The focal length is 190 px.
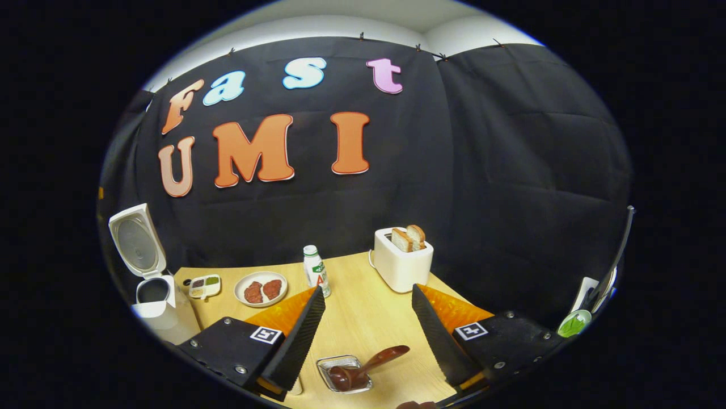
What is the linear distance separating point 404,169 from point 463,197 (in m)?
0.343

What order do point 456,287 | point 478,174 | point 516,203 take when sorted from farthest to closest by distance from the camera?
point 456,287, point 478,174, point 516,203

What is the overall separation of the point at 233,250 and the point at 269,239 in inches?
7.99

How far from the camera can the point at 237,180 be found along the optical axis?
582 mm

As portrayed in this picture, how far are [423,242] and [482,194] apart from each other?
483 millimetres

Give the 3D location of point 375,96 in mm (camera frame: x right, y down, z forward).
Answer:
(48, -571, 664)

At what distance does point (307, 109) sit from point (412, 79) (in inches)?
22.76

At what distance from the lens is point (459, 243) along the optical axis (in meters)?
0.828

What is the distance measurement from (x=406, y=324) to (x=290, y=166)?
698 mm

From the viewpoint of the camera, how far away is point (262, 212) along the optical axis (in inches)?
25.36

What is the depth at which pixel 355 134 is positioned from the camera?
26.79 inches

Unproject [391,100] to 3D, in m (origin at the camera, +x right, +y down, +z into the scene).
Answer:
(0.120, -0.564, 0.690)

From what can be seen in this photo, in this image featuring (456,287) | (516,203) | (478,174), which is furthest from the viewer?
(456,287)

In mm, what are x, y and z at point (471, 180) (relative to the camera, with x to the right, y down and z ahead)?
(510, -151, 753)

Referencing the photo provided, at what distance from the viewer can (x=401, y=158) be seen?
76.6 centimetres

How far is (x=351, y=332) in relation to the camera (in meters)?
0.332

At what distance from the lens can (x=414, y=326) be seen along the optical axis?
0.332 m

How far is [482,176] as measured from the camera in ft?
2.272

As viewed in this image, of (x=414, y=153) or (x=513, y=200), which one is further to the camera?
(x=414, y=153)

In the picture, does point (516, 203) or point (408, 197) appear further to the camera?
point (408, 197)

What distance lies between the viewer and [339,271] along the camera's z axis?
59.9 cm

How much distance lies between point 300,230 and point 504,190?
35.05 inches

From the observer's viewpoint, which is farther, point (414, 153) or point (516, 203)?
point (414, 153)
